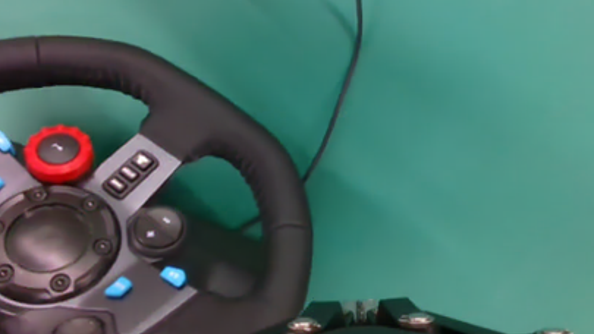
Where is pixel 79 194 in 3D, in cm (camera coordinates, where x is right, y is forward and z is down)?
(-12.2, 39.4, 1.5)

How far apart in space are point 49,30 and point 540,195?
1.313 feet

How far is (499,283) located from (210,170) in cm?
24.2

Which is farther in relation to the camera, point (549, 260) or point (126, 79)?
point (549, 260)

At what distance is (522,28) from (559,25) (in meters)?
0.027

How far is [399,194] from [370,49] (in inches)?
4.51

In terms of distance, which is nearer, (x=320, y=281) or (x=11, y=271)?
(x=11, y=271)

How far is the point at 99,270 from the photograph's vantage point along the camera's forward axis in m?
0.372

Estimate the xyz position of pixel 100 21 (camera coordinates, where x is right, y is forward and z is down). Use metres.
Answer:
(-0.151, 0.527, -0.113)

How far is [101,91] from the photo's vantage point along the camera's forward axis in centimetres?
53.4

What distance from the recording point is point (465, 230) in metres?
0.506

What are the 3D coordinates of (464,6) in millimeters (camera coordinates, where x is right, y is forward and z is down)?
(126, 486, -121)

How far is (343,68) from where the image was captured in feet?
1.659

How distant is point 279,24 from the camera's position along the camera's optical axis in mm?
509

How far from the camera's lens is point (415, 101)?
19.69 inches

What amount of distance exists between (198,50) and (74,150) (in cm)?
15.1

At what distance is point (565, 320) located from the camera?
50.1 centimetres

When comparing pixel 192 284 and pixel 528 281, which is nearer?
pixel 192 284

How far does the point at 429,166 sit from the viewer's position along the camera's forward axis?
1.654ft

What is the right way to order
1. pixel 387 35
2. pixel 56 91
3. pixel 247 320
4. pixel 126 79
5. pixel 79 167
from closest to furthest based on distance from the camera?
1. pixel 247 320
2. pixel 79 167
3. pixel 126 79
4. pixel 387 35
5. pixel 56 91

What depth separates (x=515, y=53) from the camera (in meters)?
0.484

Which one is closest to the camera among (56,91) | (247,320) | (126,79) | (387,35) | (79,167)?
(247,320)

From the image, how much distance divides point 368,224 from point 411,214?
3.4 cm
